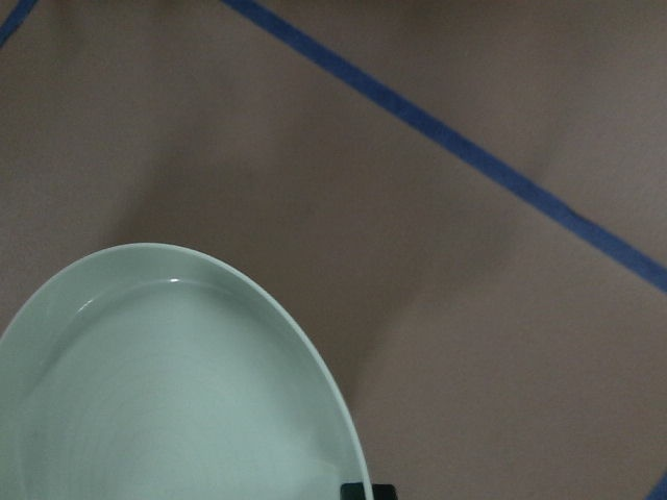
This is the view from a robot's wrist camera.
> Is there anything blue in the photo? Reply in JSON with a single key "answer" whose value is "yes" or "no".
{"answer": "yes"}
> Quick one: the spot at column 44, row 189 nearer the lens than the plate near column 156, row 385?
no
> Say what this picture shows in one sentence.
A pale, smooth dish sits at the lower left on a brownish surface marked with blue stripes.
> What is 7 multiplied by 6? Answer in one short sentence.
7 multiplied by 6 is 42.
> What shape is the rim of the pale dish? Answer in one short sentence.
The rim is rounded.
